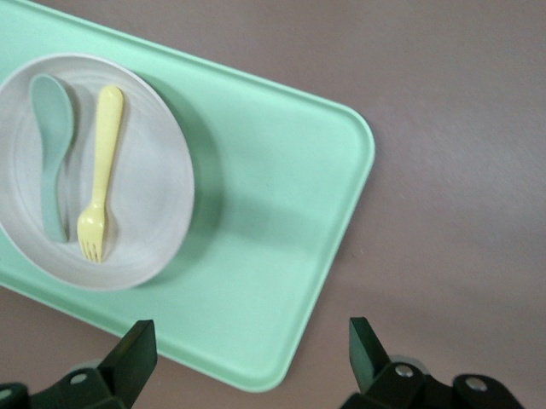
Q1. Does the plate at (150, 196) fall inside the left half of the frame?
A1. Yes

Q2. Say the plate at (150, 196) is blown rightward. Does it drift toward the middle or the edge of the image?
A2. The middle

